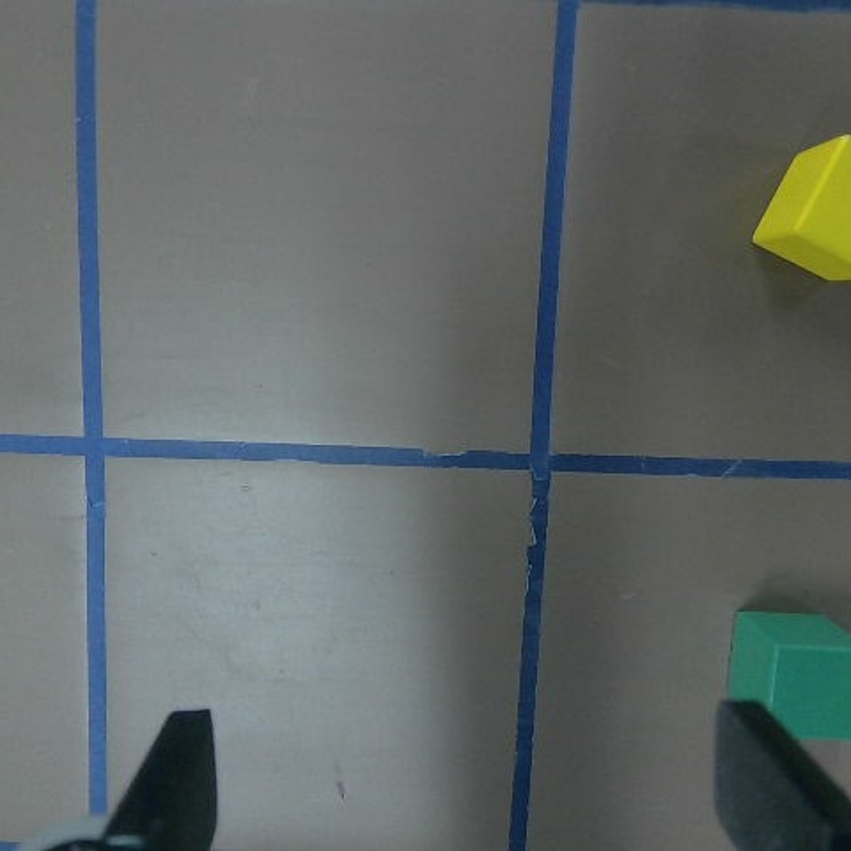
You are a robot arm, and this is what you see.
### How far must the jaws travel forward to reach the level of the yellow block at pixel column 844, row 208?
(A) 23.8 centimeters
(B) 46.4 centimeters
A

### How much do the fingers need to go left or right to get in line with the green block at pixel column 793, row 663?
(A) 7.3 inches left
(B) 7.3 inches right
B

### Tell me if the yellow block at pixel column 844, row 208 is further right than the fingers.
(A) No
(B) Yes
B

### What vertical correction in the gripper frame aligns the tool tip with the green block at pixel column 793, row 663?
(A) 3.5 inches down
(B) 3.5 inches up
A

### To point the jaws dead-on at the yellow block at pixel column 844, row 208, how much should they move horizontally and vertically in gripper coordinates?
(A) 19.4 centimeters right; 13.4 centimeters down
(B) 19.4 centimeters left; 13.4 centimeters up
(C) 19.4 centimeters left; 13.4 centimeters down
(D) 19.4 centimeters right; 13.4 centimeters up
D

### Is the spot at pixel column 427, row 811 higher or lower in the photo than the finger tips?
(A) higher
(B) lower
B

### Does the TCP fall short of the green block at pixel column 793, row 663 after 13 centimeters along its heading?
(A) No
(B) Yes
B

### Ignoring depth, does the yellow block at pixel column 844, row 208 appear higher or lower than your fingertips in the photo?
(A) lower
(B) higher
B

